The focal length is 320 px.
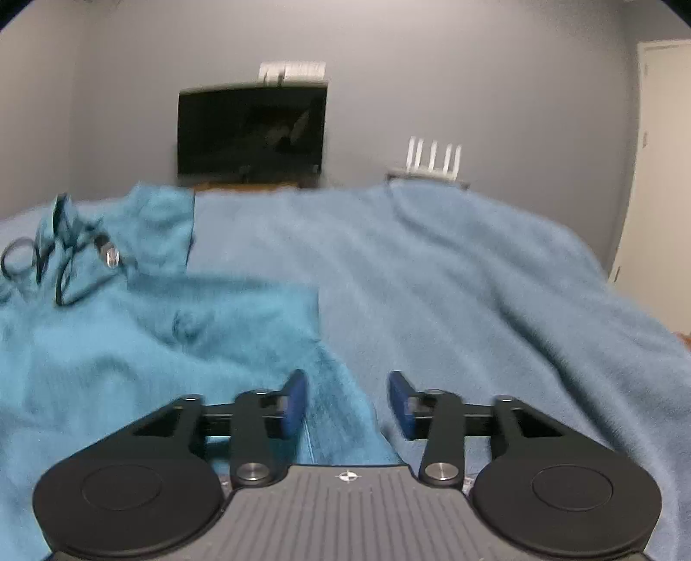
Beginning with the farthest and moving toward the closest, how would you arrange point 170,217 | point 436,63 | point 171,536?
1. point 436,63
2. point 170,217
3. point 171,536

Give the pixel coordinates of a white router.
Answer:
(433,156)

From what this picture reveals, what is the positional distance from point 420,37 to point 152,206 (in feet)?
6.19

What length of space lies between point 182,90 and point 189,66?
17.3 cm

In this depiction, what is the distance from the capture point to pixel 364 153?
5.683 ft

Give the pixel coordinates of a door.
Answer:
(660, 151)

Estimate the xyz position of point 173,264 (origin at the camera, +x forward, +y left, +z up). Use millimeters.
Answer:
(351, 212, 40)

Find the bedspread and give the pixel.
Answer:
(475, 302)

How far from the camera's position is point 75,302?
0.24 metres

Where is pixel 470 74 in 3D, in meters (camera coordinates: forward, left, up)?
(1.484, -0.761, 1.353)

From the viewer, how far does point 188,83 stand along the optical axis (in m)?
1.47

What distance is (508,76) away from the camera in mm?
1455

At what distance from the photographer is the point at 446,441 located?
6.7 cm

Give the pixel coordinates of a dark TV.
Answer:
[252,130]

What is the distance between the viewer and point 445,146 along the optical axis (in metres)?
1.71

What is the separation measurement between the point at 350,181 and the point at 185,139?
3.462 ft

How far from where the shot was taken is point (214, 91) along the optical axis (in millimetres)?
1459

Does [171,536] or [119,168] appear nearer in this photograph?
[171,536]

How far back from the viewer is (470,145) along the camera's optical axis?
5.554ft

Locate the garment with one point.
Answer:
(129, 345)

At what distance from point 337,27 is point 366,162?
0.90m

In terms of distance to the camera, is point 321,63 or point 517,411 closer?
point 517,411
